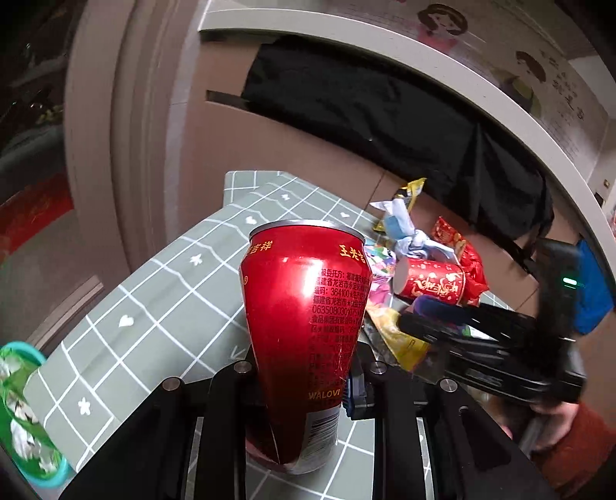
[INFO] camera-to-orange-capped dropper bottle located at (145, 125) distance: No orange-capped dropper bottle visible
[INFO] viewer distance to the red drink can located at (306, 323): 7.0 cm
[INFO] black cloth pixel: (385, 115)
[INFO] distant one of pixel (240, 187), pixel (354, 325): Pixel (240, 187)
[INFO] depth to pixel (265, 410): 7.0 cm
